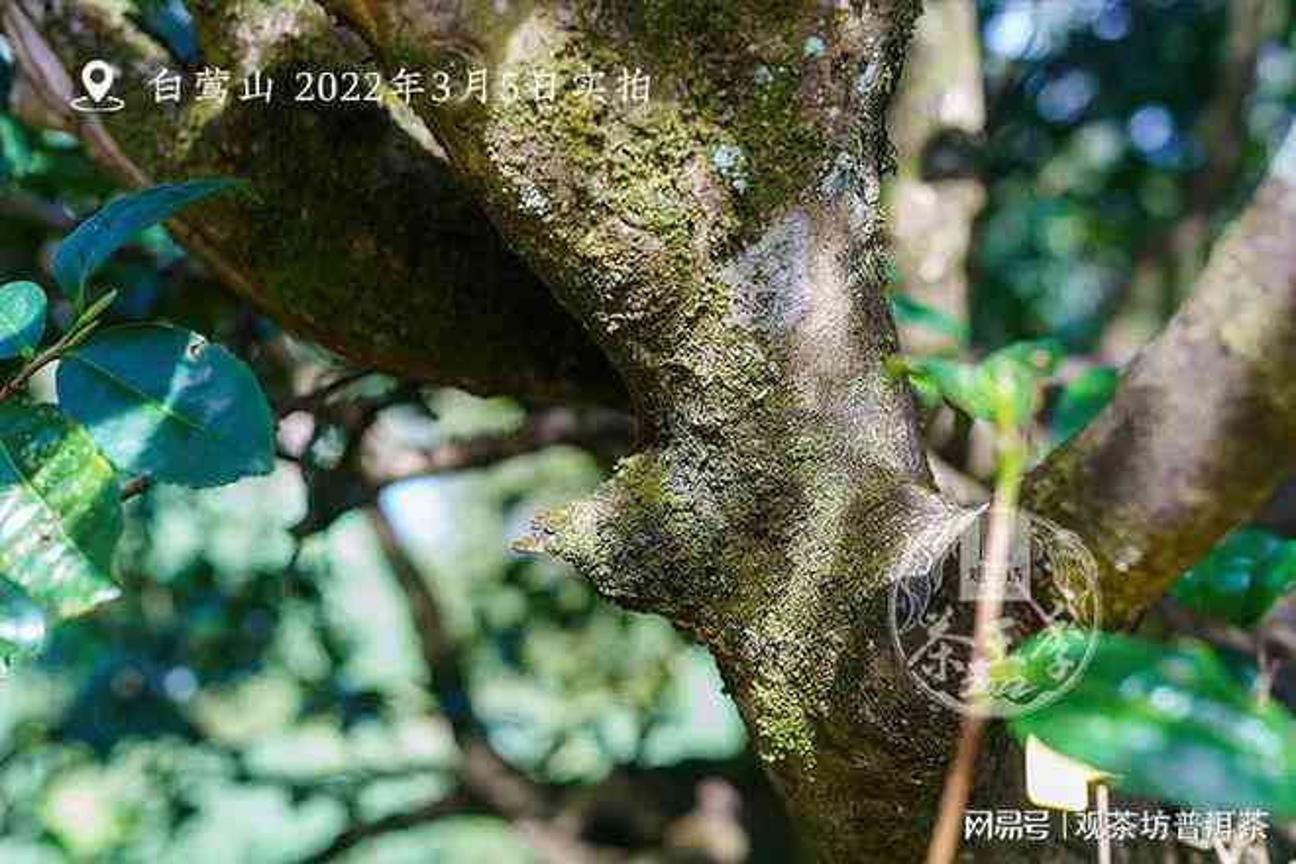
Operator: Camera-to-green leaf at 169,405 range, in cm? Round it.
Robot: 66 cm from the camera.
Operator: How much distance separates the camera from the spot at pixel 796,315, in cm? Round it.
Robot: Somewhere near 68 cm.
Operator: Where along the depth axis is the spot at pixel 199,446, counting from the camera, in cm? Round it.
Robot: I'd estimate 66 cm.
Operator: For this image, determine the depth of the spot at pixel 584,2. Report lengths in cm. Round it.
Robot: I'd estimate 68 cm.
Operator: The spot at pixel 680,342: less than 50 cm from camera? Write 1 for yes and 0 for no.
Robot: 0
